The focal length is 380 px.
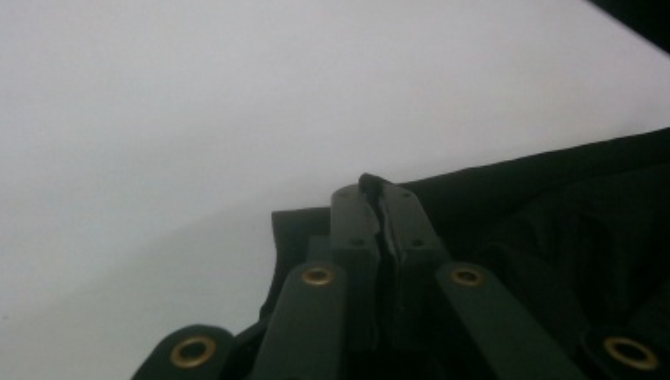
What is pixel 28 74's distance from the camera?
0.17m

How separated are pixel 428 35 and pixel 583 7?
26.4 centimetres

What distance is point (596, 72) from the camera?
1.100 ft

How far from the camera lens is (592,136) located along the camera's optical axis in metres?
0.27

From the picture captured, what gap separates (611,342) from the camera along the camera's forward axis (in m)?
0.06

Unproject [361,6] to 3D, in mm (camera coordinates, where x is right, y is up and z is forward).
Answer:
(20, 142, 294)

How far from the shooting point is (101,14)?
0.688 ft

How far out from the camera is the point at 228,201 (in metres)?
0.16

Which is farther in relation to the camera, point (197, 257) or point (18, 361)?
point (197, 257)

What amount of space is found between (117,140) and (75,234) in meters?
0.05

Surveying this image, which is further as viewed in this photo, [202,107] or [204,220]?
[202,107]

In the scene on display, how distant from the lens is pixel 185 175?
0.533ft

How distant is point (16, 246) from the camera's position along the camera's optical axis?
5.03 inches

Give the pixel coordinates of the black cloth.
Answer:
(576,220)

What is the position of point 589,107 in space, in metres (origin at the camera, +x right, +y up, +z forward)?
(0.198, 0.064, 0.293)

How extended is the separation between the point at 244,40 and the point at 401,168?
0.402 ft

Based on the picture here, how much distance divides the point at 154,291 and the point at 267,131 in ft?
0.30

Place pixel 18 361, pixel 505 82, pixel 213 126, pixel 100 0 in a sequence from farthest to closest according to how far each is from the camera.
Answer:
1. pixel 505 82
2. pixel 100 0
3. pixel 213 126
4. pixel 18 361
